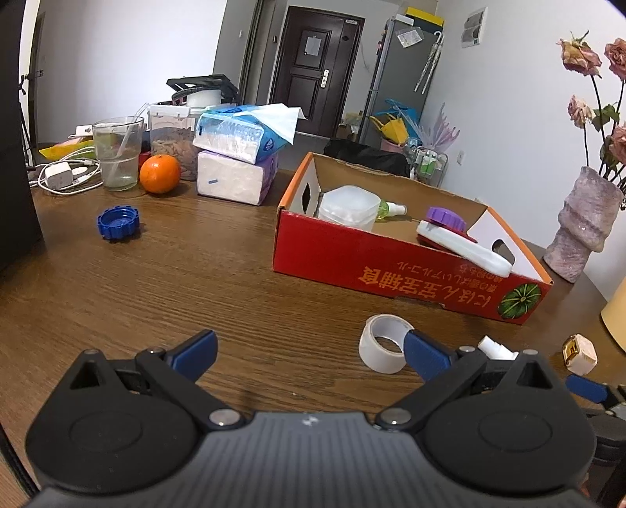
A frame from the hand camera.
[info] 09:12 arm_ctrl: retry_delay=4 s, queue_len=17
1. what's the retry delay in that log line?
4 s
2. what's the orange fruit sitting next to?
it's on the table between a glass and some packs of tissues.
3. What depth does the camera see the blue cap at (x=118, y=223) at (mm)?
295
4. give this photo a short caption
gripper over a cluttered wooden table
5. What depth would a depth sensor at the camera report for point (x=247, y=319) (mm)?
239
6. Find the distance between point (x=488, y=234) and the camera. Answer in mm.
424
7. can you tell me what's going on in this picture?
a black gripper with blue-tipped fingers is in front of a wooden table holding an open red cardboard box, a roll of white tape, tissue packs, a glass and a vase of flowers, with a dark door and a fridge in the background.
